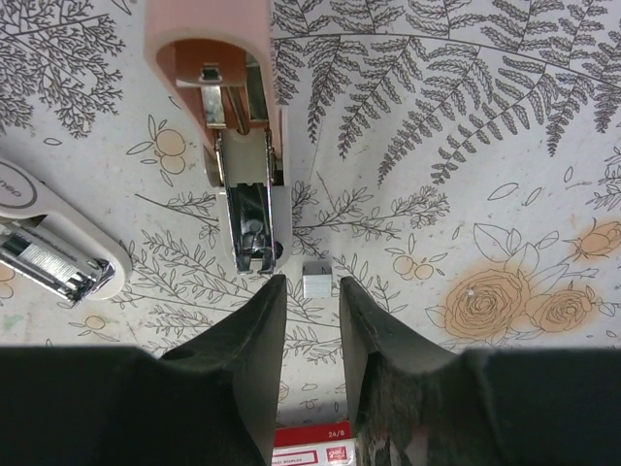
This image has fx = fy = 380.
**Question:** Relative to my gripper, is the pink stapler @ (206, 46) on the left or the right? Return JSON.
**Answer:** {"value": "left"}

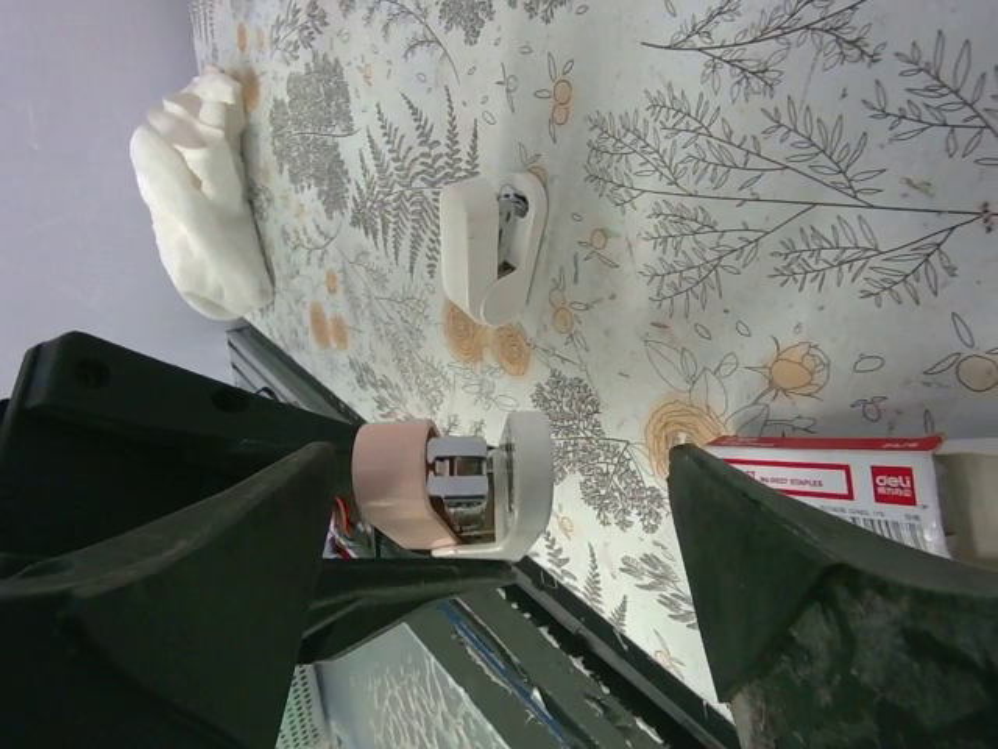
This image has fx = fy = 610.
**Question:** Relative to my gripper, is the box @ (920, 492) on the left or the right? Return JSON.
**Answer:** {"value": "right"}

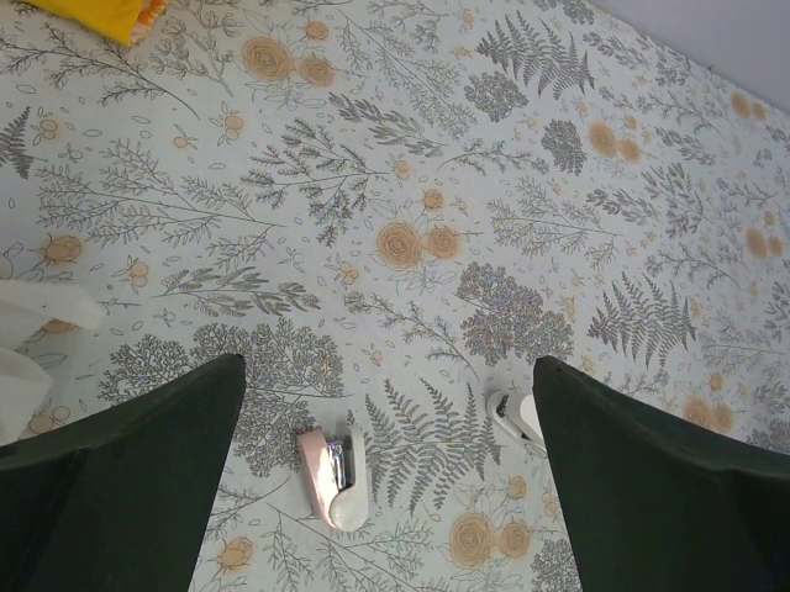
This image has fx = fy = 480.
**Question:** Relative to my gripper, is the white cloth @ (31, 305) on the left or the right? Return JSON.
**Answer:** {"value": "left"}

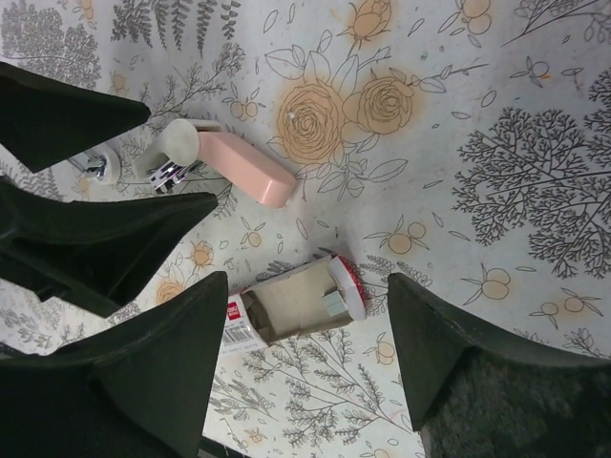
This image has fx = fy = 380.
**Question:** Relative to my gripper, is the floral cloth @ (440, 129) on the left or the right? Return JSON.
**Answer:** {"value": "right"}

